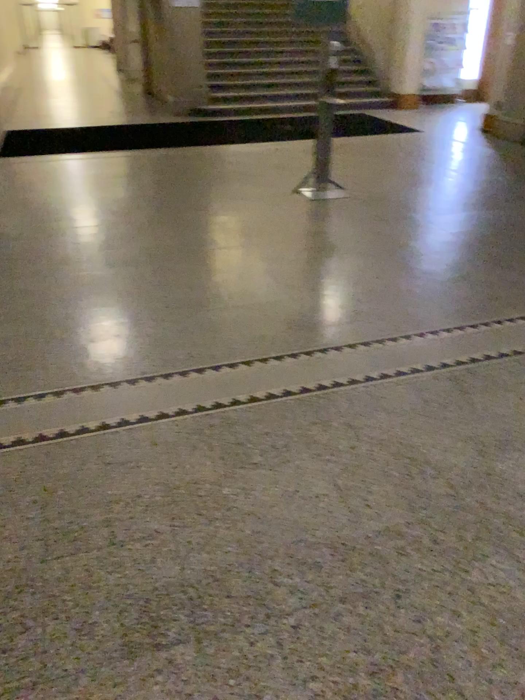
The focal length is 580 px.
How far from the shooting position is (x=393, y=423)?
95.4 inches

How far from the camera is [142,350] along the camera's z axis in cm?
296

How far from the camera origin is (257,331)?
317 cm

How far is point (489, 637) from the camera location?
5.20ft

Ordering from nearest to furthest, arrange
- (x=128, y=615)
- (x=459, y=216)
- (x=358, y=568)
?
(x=128, y=615) → (x=358, y=568) → (x=459, y=216)

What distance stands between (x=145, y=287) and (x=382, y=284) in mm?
1515

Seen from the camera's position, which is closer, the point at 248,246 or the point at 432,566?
the point at 432,566

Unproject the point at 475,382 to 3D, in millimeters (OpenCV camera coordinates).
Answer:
(1003, 189, 2709)

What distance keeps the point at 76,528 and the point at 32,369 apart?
110cm

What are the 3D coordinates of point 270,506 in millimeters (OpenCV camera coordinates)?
(33, 569, 2016)

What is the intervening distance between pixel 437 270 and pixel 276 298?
117cm

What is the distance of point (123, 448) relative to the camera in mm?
2279

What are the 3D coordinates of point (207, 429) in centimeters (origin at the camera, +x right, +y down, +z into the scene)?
(-22, 36, 240)

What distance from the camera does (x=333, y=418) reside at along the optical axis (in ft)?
8.07

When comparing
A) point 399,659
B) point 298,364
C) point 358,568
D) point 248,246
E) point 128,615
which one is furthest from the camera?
point 248,246

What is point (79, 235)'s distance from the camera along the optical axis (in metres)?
4.52

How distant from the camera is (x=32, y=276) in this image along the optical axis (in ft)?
12.5

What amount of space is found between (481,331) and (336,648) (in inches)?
82.5

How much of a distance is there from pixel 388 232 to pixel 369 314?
1.42 m

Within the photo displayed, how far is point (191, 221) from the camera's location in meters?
4.81

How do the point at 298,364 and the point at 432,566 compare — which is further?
the point at 298,364

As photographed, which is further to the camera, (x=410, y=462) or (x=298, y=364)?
(x=298, y=364)

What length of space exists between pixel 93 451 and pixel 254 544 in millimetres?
783
